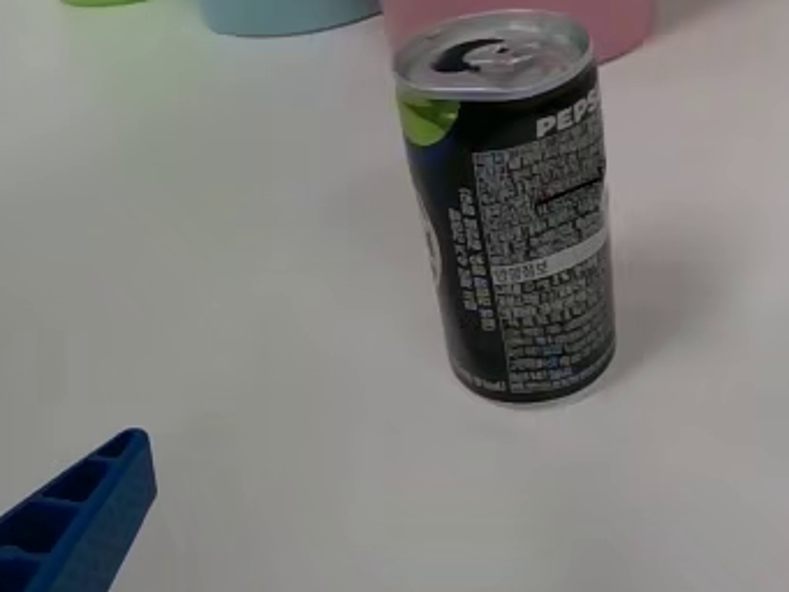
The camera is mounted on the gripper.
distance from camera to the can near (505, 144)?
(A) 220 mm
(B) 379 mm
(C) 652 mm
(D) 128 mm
(A) 220 mm
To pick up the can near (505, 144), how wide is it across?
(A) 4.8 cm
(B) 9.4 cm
(A) 4.8 cm
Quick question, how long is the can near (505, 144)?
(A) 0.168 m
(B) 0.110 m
(B) 0.110 m
